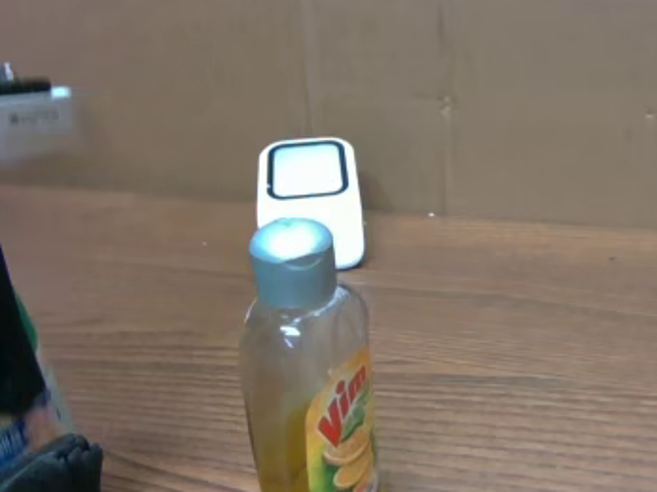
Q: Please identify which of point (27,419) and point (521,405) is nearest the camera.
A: point (27,419)
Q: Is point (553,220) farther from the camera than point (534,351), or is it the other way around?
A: point (553,220)
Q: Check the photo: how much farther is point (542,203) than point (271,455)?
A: about 338 millimeters
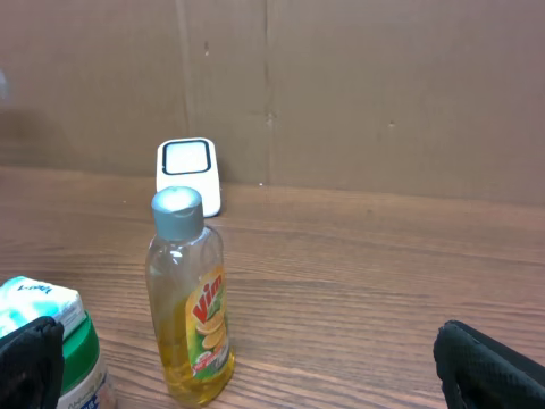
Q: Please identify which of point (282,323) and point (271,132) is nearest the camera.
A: point (282,323)
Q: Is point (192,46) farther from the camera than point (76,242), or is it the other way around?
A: point (192,46)
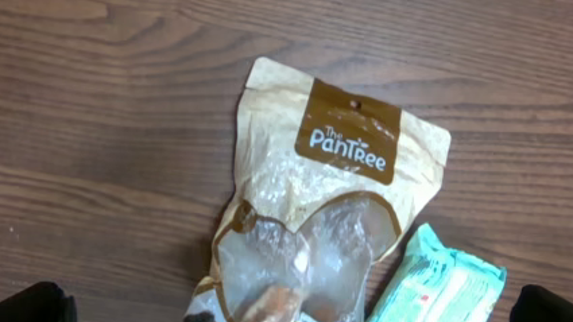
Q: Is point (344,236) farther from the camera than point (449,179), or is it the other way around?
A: point (449,179)
